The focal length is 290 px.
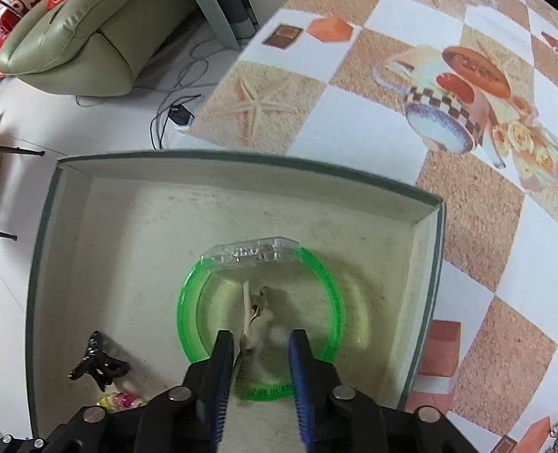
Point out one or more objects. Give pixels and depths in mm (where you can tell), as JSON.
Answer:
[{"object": "beige hair clip", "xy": [246, 322], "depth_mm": 129}, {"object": "green bangle", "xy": [327, 295]}]

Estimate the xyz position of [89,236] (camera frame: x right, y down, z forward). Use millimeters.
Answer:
(-126, 3, 161)

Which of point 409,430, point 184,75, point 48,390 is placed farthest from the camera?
point 184,75

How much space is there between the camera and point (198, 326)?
133mm

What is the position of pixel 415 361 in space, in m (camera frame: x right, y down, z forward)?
(0.052, 0.048, 0.089)

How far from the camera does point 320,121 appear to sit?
15.0 cm

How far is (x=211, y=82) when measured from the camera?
87.0cm

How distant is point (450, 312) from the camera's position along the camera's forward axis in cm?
11.9

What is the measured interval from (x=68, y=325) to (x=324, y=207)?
18.6cm

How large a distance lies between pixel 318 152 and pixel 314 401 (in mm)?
117

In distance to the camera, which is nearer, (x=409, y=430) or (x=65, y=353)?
(x=409, y=430)

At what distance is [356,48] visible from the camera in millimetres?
156

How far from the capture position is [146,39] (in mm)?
674

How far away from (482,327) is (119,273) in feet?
0.680

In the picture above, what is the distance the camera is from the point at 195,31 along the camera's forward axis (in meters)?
0.942

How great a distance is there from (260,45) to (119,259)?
16.8cm

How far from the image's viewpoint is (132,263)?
0.493 feet

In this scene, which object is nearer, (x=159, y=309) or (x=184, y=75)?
(x=159, y=309)
